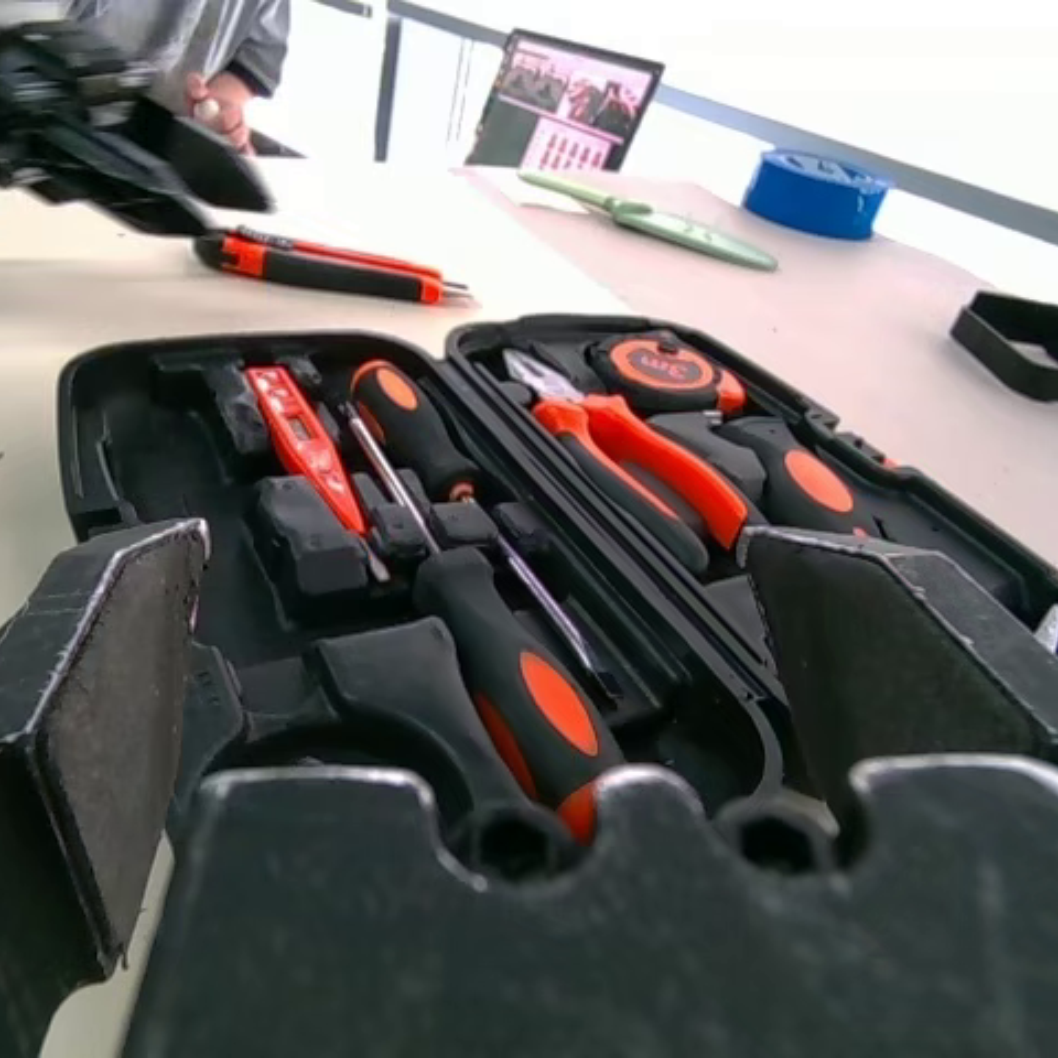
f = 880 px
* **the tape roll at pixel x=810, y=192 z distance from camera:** 76.0 cm
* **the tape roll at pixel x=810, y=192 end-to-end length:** 10.9 cm
